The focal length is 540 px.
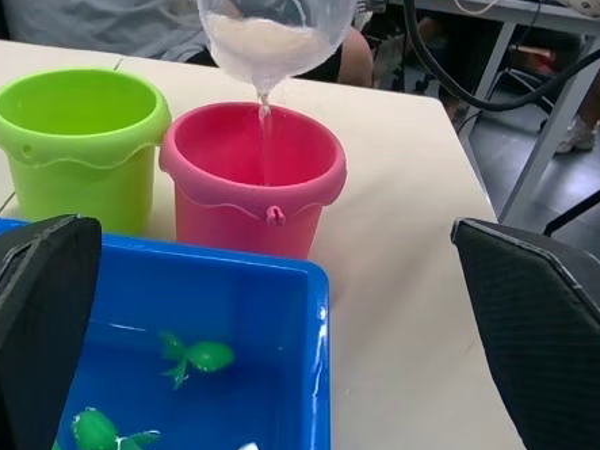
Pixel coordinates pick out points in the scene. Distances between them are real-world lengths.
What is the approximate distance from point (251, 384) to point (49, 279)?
0.23 m

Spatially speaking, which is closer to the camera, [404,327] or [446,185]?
[404,327]

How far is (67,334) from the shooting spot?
0.08 meters

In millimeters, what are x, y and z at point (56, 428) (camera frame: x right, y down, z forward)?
(-35, 29, 76)

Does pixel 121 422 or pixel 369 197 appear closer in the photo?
pixel 121 422

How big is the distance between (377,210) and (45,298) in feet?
1.32

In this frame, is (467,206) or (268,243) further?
(467,206)

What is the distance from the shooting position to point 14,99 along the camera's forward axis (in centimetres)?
34.7

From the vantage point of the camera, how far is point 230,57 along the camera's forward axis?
0.34m

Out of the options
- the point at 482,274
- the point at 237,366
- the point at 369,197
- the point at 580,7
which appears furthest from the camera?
the point at 369,197

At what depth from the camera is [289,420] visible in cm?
23.4

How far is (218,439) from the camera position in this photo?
25.7 cm

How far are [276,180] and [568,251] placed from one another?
1.071 feet

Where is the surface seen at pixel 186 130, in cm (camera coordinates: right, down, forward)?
(-7.6, -6.2, 34.6)

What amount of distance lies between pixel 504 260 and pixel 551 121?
47.94 inches

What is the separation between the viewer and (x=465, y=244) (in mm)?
101

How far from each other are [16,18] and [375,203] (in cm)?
78.1

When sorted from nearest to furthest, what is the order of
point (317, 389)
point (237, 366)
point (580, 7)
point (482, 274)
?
point (482, 274) < point (317, 389) < point (237, 366) < point (580, 7)

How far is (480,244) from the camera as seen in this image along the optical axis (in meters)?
0.10

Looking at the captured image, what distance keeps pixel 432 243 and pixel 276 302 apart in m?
0.19

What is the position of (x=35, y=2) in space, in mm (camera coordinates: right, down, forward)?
(-455, -383, 869)

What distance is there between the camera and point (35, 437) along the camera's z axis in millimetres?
68

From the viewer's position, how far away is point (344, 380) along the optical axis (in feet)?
1.00
